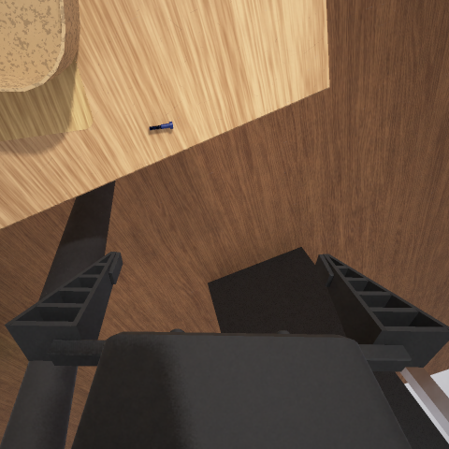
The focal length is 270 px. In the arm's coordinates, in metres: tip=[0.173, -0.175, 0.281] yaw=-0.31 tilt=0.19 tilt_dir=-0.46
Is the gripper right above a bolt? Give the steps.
Bolt: pixel (163, 126)
Spot straight below the gripper: (175, 135)
Error right in the picture ≈ -0.013 m
Error up in the picture ≈ 0.012 m
Picture right, in the arm's axes = (cos(yaw), sin(yaw)) = (cos(-0.31), sin(-0.31)) = (0.952, -0.305)
Picture up, in the arm's axes = (-sin(yaw), cos(yaw)) = (0.305, 0.952)
Move = error right × picture right + error up × picture up = -0.013 × (0.952, -0.305) + 0.012 × (0.305, 0.952) = (-0.009, 0.015) m
Target = tip + move = (0.173, -0.175) + (-0.009, 0.015) = (0.164, -0.160) m
Length of the move = √((-0.009)² + 0.015²) = 0.017 m
Lined up (within 0.02 m)? 0.017 < 0.02, so yes
